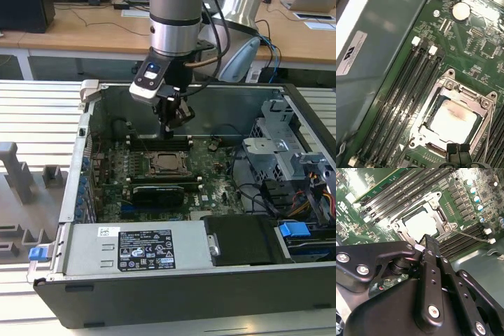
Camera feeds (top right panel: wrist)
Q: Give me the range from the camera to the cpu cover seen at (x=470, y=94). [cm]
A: Approximately 22.9 cm.
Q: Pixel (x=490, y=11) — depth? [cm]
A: The depth is 22.6 cm.
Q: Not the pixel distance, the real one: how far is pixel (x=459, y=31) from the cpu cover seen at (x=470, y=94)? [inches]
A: Close to 2.9 in.
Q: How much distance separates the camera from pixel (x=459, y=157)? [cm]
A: Close to 13.5 cm.
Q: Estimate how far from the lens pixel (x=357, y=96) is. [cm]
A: That's 19.1 cm.
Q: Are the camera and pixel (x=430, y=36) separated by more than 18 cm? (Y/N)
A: Y
